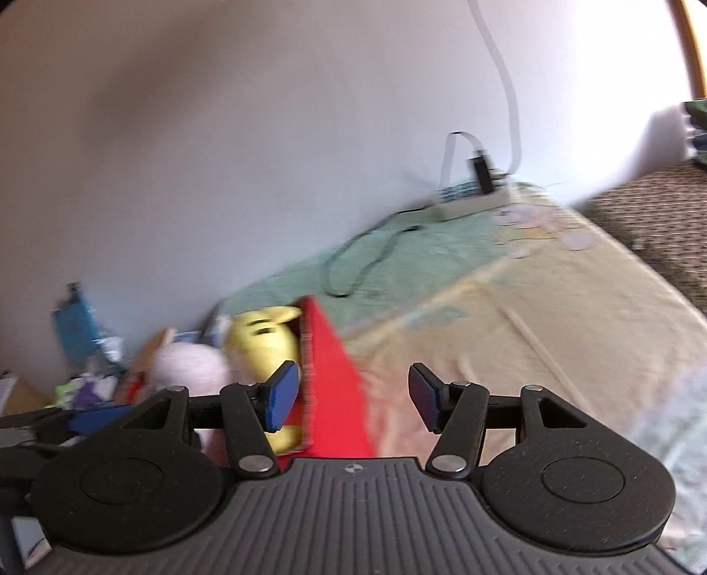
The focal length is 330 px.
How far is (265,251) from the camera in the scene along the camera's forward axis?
2.451 feet

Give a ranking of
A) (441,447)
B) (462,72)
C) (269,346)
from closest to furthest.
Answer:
(441,447) → (269,346) → (462,72)

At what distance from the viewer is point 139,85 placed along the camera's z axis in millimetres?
504

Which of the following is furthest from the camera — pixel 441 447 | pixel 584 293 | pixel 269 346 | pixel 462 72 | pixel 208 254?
pixel 208 254

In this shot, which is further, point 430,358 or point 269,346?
point 430,358

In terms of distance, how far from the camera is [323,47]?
52.8 cm

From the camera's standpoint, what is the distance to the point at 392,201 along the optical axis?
28.07 inches

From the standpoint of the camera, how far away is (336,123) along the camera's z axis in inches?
24.23

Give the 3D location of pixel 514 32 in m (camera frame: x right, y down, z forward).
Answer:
(0.350, -0.569, 0.509)

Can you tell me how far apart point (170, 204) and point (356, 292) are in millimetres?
490

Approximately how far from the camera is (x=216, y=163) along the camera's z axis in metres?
0.63

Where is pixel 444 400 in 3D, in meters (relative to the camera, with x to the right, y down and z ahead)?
(0.027, 0.035, 0.096)

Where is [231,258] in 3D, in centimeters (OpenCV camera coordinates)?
(-30.2, -6.7, 74.8)

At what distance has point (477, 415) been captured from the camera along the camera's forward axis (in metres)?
0.07

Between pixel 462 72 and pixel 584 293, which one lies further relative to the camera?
pixel 462 72

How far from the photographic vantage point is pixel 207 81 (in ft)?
1.75

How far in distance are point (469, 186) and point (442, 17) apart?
382 millimetres

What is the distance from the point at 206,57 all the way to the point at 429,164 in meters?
0.54

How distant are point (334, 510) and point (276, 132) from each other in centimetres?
69.0

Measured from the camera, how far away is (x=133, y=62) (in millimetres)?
469

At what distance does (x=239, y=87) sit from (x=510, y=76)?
586 mm

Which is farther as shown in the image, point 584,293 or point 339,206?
point 339,206

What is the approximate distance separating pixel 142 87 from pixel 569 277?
34.45 inches
